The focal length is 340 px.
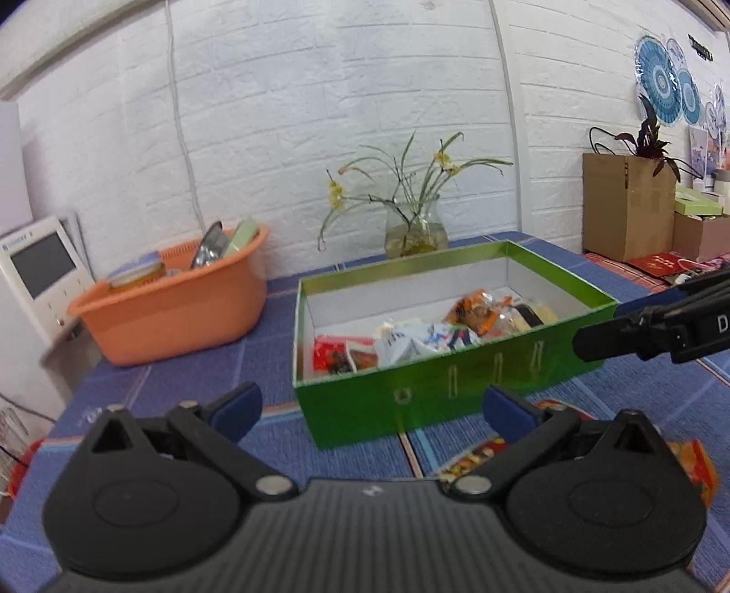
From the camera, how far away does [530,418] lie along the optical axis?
0.097m

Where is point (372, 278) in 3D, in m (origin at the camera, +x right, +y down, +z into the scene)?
(-0.005, -0.031, 0.417)

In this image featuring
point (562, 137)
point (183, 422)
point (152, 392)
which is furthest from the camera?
point (562, 137)

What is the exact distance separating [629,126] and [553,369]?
897 mm

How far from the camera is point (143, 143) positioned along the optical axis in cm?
48.6

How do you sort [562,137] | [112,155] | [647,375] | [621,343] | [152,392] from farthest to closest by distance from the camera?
1. [562,137]
2. [112,155]
3. [152,392]
4. [647,375]
5. [621,343]

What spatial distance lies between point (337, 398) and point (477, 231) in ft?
1.914

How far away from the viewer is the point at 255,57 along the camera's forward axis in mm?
475

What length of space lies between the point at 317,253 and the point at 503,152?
45.1 cm

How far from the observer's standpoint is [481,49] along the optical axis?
1.776 ft

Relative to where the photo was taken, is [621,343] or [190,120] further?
[190,120]

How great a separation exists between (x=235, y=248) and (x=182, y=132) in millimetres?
325

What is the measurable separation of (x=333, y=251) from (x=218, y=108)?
1.194 feet

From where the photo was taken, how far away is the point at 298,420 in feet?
0.936

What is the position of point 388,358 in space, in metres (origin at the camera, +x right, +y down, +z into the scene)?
(0.010, 0.044, 0.268)

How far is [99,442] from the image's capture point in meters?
0.061

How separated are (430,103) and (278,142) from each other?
302 millimetres

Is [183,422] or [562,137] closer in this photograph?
[183,422]

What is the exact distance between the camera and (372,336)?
0.398 m

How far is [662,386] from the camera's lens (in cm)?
22.7

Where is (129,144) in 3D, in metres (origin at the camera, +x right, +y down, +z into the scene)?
(-0.478, -0.308, 0.476)

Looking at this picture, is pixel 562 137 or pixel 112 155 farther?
pixel 562 137

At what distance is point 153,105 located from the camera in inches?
18.09
